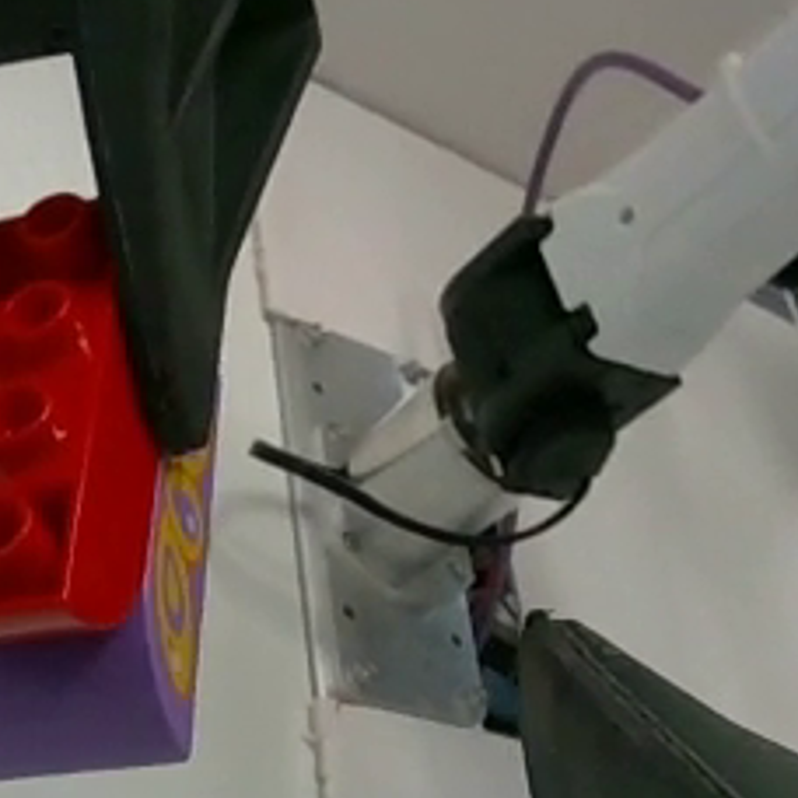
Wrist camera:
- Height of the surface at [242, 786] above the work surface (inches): 0
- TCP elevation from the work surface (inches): 11
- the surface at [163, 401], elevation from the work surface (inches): 11
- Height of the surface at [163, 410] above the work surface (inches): 11
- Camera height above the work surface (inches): 16
